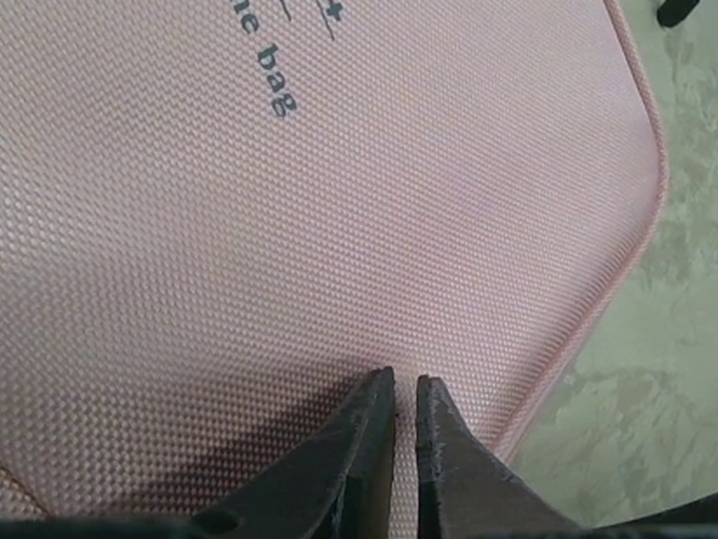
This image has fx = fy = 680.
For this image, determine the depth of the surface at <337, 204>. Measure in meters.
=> The surface at <337, 204> is at a depth of 0.140 m.
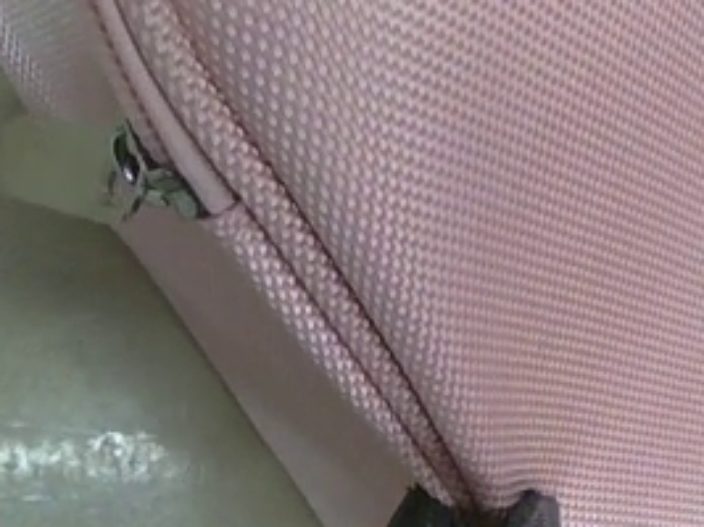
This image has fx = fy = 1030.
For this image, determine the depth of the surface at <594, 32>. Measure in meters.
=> The surface at <594, 32> is at a depth of 0.134 m.
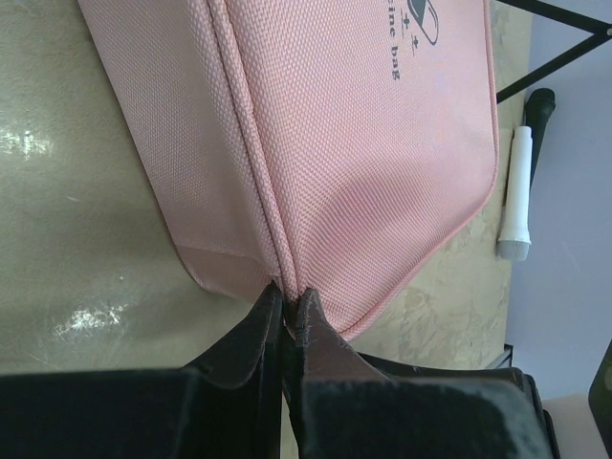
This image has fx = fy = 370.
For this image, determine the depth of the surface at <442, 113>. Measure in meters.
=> The surface at <442, 113> is at a depth of 0.199 m.
